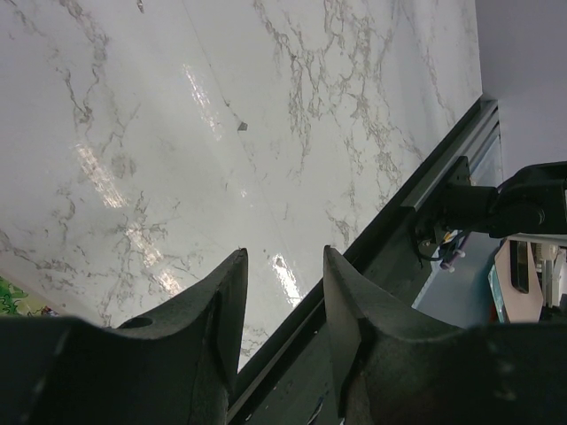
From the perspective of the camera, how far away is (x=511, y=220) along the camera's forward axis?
403 millimetres

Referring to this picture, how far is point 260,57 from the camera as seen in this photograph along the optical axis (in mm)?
243

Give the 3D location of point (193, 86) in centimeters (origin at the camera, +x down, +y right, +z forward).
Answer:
(-7.7, -5.7, 20.9)

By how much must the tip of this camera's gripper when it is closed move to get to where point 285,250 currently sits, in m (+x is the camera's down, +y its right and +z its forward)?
(0.011, -0.001, 0.131)

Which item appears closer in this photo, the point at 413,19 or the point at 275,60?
the point at 275,60

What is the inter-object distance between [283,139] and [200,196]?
83 millimetres

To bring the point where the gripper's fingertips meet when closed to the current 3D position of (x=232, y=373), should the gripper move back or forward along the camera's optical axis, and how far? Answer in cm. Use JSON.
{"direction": "back", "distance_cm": 4.5}

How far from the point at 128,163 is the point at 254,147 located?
0.293 ft

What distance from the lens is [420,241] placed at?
0.44 m

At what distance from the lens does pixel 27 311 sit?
0.14 m

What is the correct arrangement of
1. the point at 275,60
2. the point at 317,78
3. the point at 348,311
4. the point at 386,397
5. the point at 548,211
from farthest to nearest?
the point at 548,211 > the point at 317,78 > the point at 275,60 > the point at 348,311 > the point at 386,397

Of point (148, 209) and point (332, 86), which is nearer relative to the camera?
point (148, 209)

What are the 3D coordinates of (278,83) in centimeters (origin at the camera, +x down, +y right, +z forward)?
(-9.7, -0.7, 25.8)

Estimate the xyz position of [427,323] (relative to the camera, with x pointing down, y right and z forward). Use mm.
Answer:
(23, 29, 71)

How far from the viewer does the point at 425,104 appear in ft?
1.44

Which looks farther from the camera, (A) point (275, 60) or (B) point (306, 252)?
(B) point (306, 252)

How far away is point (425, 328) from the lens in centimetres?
6.7

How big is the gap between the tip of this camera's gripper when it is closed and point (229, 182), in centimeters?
10.1

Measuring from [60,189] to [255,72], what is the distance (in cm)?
14.5

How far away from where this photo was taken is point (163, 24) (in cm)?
19.3

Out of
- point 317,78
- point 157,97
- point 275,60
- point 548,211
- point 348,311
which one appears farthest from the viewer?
point 548,211

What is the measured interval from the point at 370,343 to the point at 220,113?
193 millimetres

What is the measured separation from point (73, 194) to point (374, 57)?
11.75 inches

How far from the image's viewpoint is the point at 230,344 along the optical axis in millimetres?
103

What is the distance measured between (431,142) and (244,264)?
408 millimetres

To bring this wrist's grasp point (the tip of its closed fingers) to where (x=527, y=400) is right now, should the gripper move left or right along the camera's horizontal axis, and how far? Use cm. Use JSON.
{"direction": "right", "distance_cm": 2.2}

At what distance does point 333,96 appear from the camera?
0.30 m
